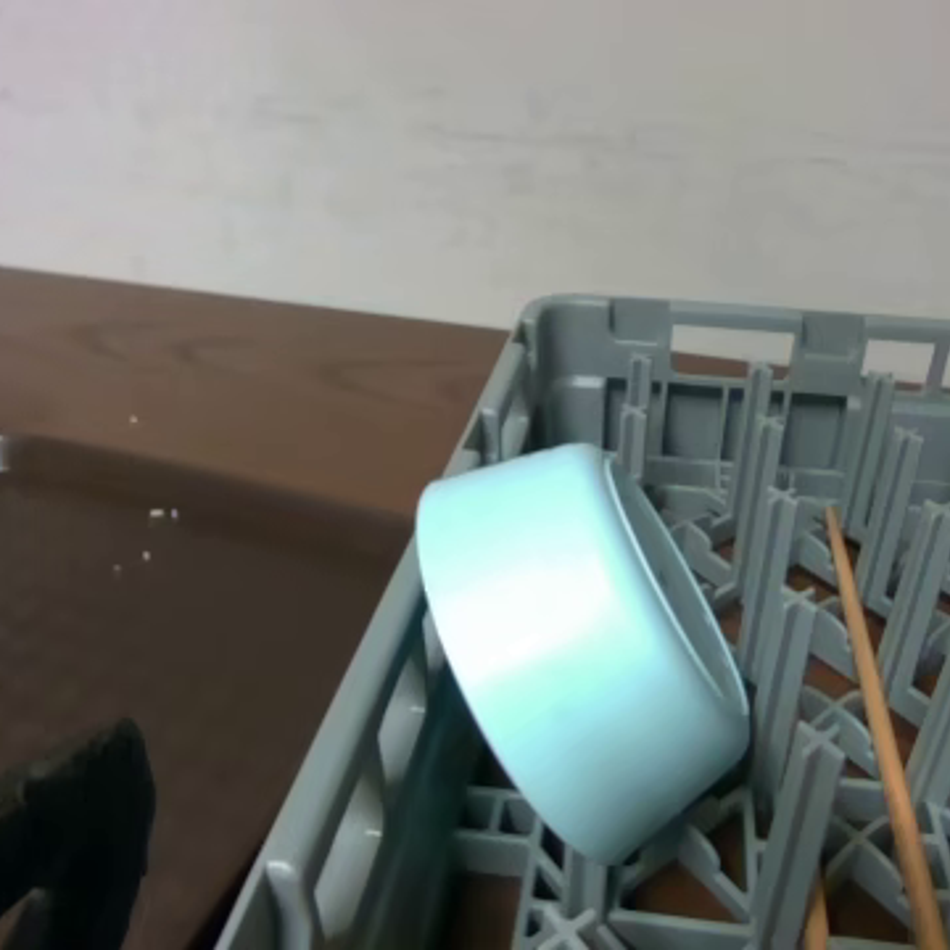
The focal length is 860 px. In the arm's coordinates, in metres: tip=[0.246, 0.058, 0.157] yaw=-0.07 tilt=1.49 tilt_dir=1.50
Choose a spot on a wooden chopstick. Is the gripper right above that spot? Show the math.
Wooden chopstick: pixel (914, 861)
Where the gripper would land: below the picture
Error right in the picture ≈ 0.097 m
Error up in the picture ≈ 0.098 m
Picture right, in the arm's axes = (cos(yaw), sin(yaw)) = (cos(-0.07), sin(-0.07)) = (0.998, -0.070)
Picture up, in the arm's axes = (-sin(yaw), cos(yaw)) = (0.070, 0.998)
Move = error right × picture right + error up × picture up = 0.097 × (0.998, -0.070) + 0.098 × (0.070, 0.998) = (0.104, 0.091) m
New position = tip + move = (0.246, 0.058) + (0.104, 0.091) = (0.350, 0.149) m
Length of the move = √(0.104² + 0.091²) = 0.138 m
Lined up (within 0.02 m)? 0.138 ≥ 0.02, so no
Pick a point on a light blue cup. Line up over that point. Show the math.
Light blue cup: pixel (589, 661)
Where the gripper would land: below the picture
Error right in the picture ≈ 0.001 m
Error up in the picture ≈ 0.084 m
Picture right, in the arm's axes = (cos(yaw), sin(yaw)) = (cos(-0.07), sin(-0.07)) = (0.998, -0.070)
Picture up, in the arm's axes = (-sin(yaw), cos(yaw)) = (0.070, 0.998)
Move = error right × picture right + error up × picture up = 0.001 × (0.998, -0.070) + 0.084 × (0.070, 0.998) = (0.007, 0.084) m
New position = tip + move = (0.246, 0.058) + (0.007, 0.084) = (0.253, 0.142) m
Length of the move = √(0.007² + 0.084²) = 0.084 m
Lined up before the move (within 0.02 m)? 0.084 ≥ 0.02, so no
